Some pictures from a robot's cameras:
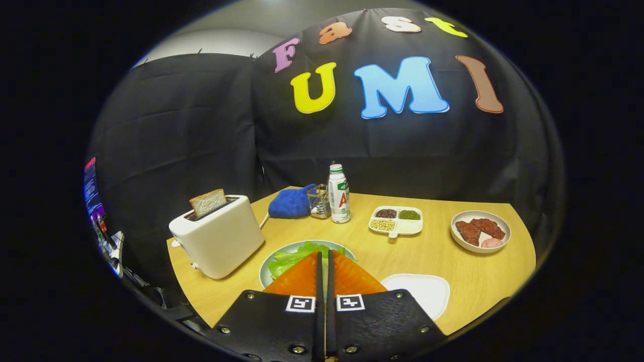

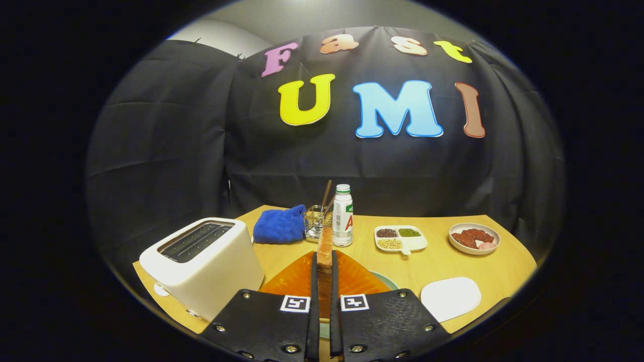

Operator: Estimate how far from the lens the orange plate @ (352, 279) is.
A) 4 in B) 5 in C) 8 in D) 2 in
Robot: A
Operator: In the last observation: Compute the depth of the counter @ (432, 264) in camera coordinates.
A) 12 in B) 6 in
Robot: A
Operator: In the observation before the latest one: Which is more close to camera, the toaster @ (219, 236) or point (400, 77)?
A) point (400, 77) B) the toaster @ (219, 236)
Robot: B
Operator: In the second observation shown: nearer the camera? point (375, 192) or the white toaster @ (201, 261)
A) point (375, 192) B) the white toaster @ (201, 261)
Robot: B
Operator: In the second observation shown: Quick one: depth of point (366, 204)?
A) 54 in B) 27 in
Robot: B
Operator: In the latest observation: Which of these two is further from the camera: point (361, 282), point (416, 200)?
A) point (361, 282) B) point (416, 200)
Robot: B
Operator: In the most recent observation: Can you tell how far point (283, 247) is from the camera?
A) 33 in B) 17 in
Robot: B
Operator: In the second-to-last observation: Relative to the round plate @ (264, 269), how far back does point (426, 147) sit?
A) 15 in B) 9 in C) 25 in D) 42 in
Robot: B
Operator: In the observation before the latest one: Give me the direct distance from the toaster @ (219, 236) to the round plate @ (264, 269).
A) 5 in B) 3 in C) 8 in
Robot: A
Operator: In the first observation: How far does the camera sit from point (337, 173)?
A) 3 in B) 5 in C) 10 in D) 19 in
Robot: D
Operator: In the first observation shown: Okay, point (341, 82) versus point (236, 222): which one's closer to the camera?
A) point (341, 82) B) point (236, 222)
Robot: B
